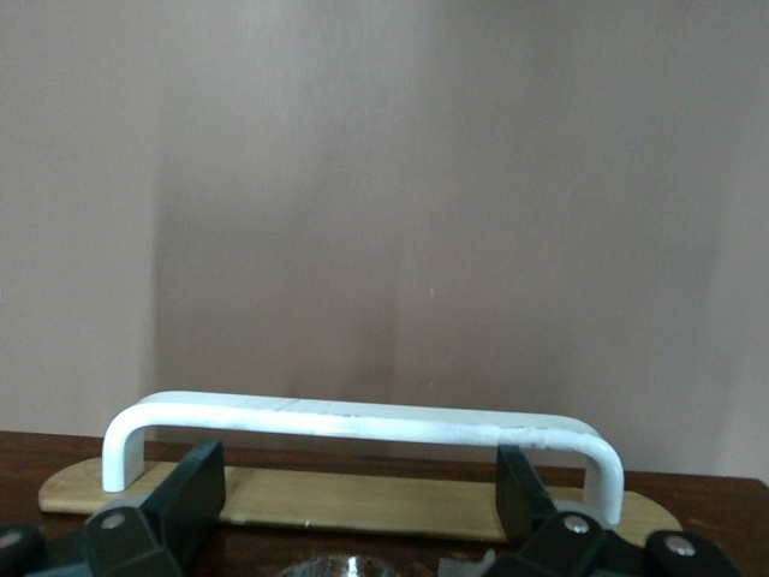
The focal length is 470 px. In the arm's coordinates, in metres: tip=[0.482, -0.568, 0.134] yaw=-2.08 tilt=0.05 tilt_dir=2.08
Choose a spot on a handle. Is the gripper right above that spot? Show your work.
Handle: at (361, 418)
Spot straight below the gripper: (378, 358)
Offset right in the image: about 0.002 m
Offset up in the image: about 0.024 m, ignoring height (the point only appears below the landing spot because of the viewpoint)
Image right, in the arm's axes = (cos(yaw), sin(yaw)) = (cos(-2.08), sin(-2.08)) = (-0.487, -0.873)
Image up, in the arm's axes = (-sin(yaw), cos(yaw)) = (0.873, -0.487)
Move = offset right * image right + offset up * image up = 0.002 * (-0.487, -0.873) + 0.024 * (0.873, -0.487) = (0.020, -0.013) m
Goal = tip + move = (0.482, -0.568) + (0.020, -0.013) = (0.502, -0.581) m
Distance to move = sqrt(0.020^2 + (-0.013)^2) = 0.024 m
Lined up (within 0.02 m)? 0.024 >= 0.02, so no
